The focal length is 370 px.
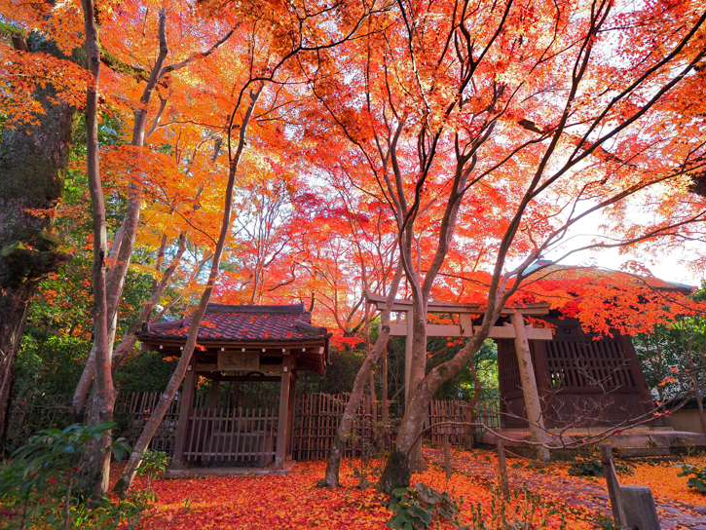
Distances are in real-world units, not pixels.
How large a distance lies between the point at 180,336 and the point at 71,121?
433 cm

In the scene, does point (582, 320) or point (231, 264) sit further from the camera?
point (231, 264)

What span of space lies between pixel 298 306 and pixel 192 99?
5632 mm

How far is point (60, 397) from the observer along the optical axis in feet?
31.1

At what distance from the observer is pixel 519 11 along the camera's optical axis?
193 inches

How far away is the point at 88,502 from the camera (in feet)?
13.4

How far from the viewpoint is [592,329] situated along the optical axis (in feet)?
36.7

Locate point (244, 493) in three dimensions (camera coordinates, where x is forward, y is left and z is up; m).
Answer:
(6.17, 1.79, -3.78)

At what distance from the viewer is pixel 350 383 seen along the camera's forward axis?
43.2 ft

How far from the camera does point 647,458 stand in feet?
29.8

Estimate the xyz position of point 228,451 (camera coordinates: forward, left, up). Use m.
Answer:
(8.19, 2.74, -4.10)

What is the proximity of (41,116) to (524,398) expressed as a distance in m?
11.9

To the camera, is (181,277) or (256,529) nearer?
(256,529)

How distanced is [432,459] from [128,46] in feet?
39.9

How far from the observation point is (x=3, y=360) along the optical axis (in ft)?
15.3

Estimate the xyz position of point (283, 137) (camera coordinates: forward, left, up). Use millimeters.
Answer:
(8340, 1547, 2848)

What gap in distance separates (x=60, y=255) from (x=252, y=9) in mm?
4178

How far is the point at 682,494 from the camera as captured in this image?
5.98 m

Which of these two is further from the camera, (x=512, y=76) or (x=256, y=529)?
(x=512, y=76)

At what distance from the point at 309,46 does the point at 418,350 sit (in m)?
4.57

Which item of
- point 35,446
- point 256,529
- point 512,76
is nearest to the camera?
point 35,446

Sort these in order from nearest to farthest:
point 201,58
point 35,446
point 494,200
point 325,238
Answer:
1. point 35,446
2. point 201,58
3. point 494,200
4. point 325,238

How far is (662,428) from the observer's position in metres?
10.5
